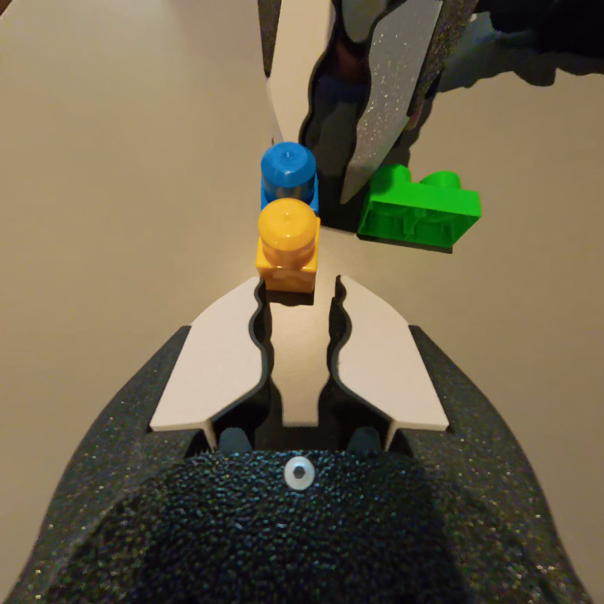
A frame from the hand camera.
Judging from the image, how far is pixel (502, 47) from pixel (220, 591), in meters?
0.380
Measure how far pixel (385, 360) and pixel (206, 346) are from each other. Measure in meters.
0.059
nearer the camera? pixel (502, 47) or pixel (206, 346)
pixel (206, 346)
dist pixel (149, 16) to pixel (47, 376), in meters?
0.308
